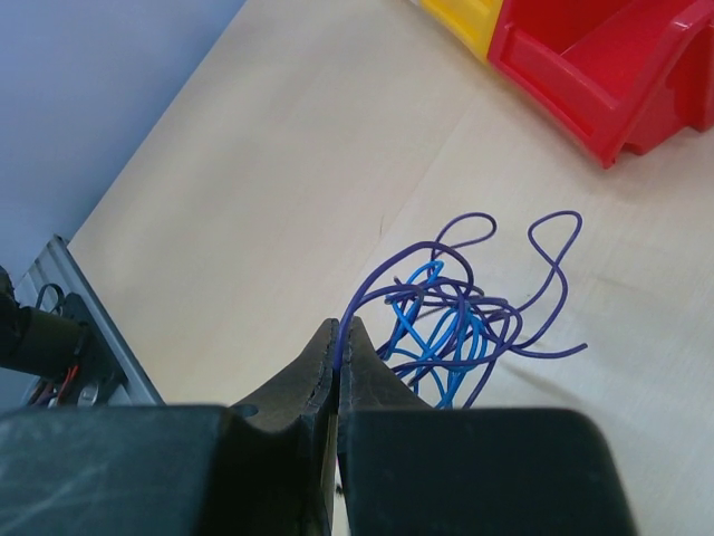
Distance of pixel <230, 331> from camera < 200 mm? no
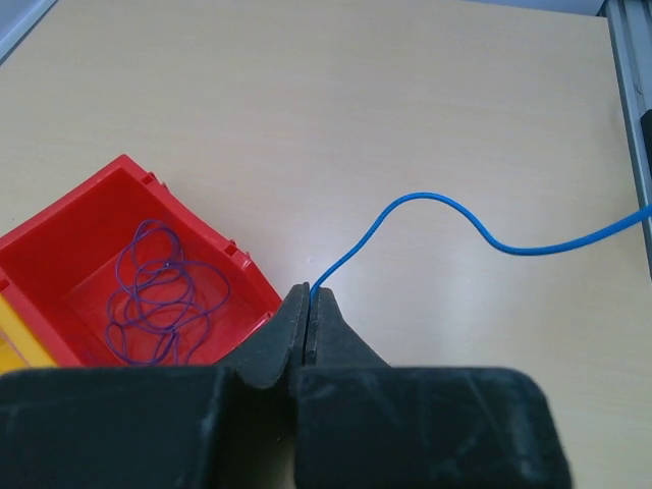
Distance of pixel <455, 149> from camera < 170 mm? no
